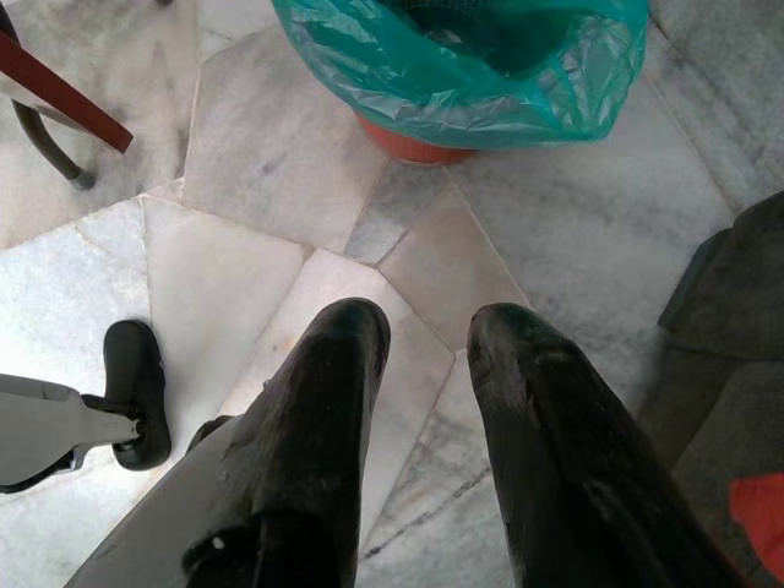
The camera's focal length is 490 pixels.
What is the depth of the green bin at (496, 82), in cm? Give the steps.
Physical size ≈ 22.5 cm
Edges: (320, 82), (633, 82)
Apparent size = 633 − 320 = 313 px
Depth = focal length × physical size ÷ apparent size = 490 × 22.5 ÷ 313 = 35.2 cm
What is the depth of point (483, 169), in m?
0.64
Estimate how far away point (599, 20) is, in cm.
33.0
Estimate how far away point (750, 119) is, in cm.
63.7
